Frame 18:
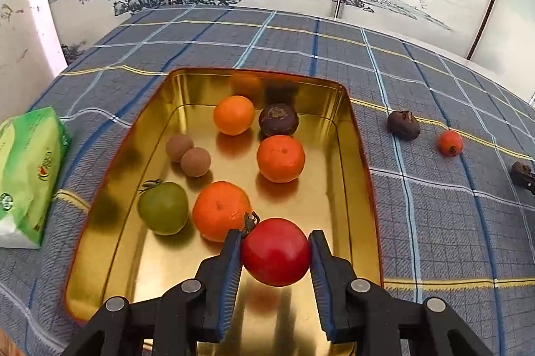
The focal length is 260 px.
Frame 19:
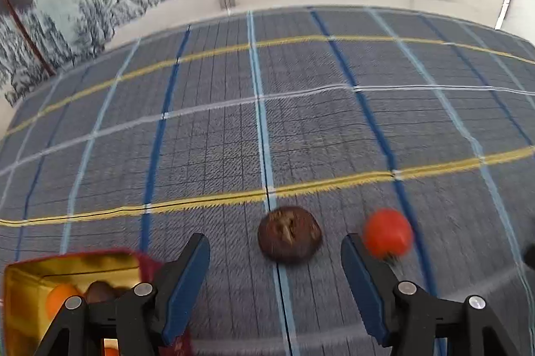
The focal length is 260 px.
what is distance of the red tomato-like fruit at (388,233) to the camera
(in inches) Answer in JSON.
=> {"value_in": 5.7}
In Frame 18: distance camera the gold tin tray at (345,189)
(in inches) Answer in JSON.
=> {"value_in": 8.4}
